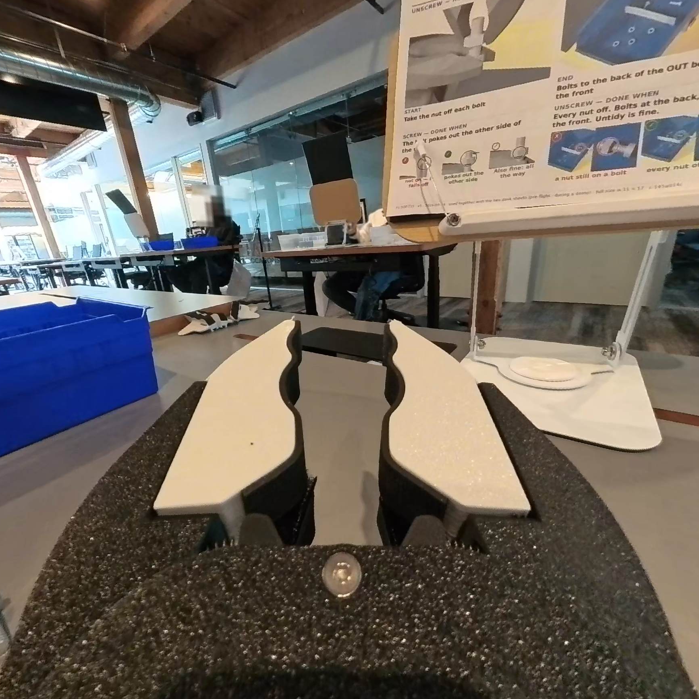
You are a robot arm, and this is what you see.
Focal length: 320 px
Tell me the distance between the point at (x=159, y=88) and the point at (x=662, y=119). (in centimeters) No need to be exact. 604
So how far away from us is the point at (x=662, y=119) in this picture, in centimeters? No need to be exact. 26
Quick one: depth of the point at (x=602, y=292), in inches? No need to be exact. 123
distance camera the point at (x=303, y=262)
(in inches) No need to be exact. 86
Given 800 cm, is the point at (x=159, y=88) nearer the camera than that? yes
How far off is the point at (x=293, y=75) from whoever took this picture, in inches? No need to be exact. 160
